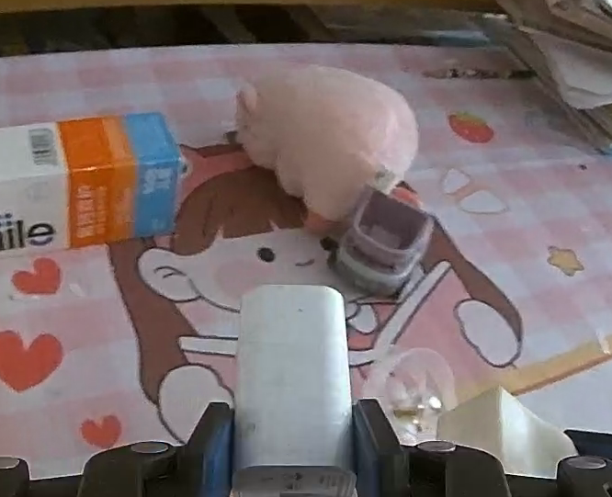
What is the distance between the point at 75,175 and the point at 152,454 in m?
0.236

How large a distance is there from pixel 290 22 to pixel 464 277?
16.54 inches

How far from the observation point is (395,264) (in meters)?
0.348

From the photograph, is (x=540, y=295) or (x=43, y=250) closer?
(x=43, y=250)

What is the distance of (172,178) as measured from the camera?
33.5cm

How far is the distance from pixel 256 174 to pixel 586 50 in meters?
0.306

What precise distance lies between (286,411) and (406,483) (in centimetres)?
3.6

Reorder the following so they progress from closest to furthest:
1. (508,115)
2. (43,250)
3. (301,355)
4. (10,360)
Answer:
(301,355) < (10,360) < (43,250) < (508,115)

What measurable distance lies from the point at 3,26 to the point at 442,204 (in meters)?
0.403

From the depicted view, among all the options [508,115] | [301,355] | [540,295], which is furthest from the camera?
[508,115]

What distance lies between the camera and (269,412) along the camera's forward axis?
0.128m

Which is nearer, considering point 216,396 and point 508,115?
point 216,396

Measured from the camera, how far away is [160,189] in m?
0.337

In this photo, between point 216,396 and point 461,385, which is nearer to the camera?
point 216,396

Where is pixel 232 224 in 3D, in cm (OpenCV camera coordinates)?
(-4.1, -1.3, 38.1)

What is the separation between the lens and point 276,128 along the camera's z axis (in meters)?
0.380

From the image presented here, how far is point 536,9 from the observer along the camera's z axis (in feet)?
1.785

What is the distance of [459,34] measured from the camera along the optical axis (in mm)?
799

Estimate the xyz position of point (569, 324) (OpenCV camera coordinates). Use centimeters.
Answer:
(15.6, 4.5, 38.3)

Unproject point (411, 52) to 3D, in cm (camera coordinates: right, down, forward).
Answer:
(9.4, -17.4, 58.8)

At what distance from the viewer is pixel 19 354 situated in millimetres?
290

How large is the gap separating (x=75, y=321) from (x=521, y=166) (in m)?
0.341

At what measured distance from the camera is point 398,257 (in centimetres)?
34.3
